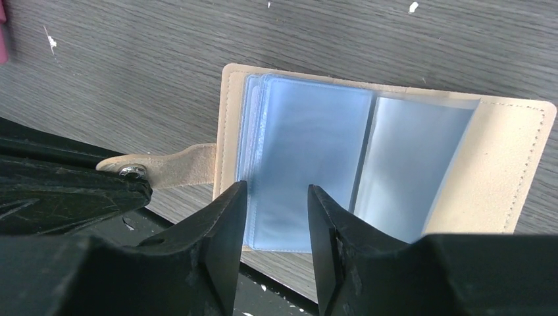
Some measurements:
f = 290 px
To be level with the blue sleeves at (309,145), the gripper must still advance 20 millimeters.
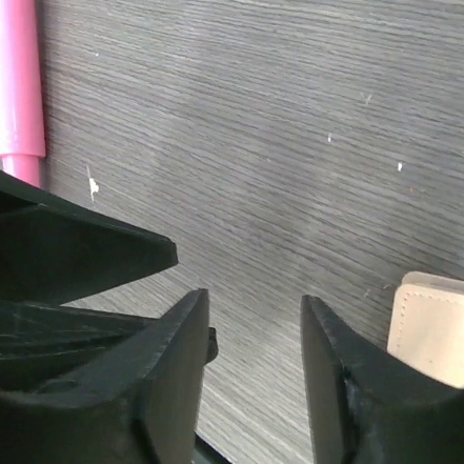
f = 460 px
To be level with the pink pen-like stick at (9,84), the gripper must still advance 189 millimeters.
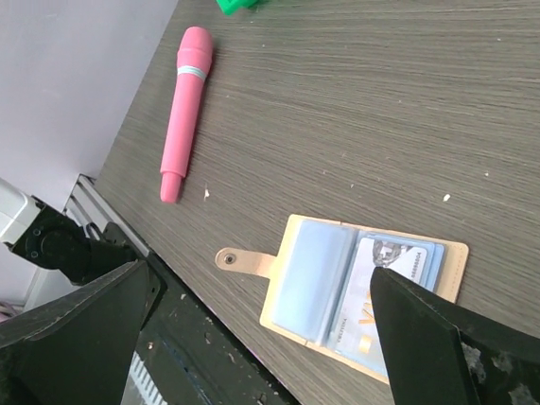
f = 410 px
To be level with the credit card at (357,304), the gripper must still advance 66 millimeters.
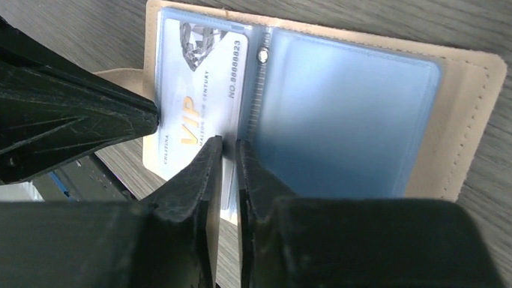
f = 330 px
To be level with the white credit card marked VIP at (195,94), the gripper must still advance 25 millimeters.
